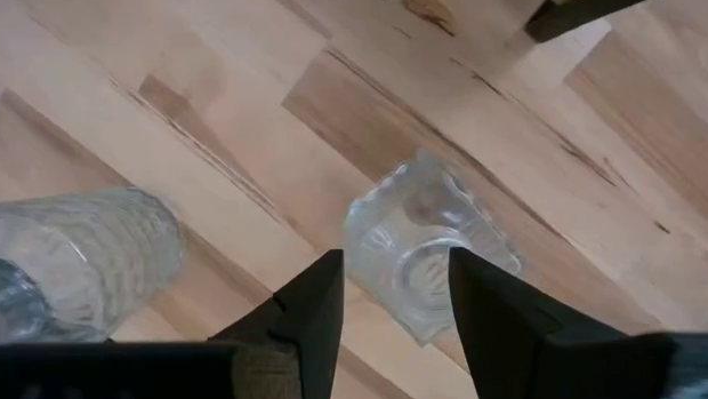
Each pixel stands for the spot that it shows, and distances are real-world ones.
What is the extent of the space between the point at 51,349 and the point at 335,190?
0.555ft

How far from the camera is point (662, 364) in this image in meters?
0.037

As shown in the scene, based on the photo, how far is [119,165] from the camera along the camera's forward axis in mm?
209

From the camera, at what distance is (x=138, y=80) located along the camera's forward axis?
0.196 metres

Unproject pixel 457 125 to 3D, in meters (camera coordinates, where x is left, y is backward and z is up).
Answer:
(-0.053, -0.190, 0.038)

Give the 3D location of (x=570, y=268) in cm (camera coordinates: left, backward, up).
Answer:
(-12.1, -20.4, -3.8)

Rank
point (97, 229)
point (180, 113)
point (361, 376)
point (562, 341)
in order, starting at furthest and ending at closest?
1. point (361, 376)
2. point (180, 113)
3. point (97, 229)
4. point (562, 341)

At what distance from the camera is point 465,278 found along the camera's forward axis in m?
0.087

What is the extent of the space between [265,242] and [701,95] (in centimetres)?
23.7

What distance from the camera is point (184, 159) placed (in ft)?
0.671

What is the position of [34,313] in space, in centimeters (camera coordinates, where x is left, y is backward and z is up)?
(11.1, -13.0, -4.0)

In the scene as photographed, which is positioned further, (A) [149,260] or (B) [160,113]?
(B) [160,113]

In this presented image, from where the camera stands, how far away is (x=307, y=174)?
0.202m

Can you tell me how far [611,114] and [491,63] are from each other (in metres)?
0.067

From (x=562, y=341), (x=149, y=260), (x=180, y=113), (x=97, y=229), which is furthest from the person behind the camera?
(x=180, y=113)

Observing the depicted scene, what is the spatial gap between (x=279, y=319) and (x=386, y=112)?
14.6cm

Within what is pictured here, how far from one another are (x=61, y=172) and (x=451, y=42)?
0.224m

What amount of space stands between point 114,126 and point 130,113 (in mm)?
12

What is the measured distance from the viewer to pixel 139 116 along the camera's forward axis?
201 millimetres

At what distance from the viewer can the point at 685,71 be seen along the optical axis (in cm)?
17.6

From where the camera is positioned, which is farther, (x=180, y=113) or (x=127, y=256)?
(x=180, y=113)

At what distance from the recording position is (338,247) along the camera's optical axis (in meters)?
0.210
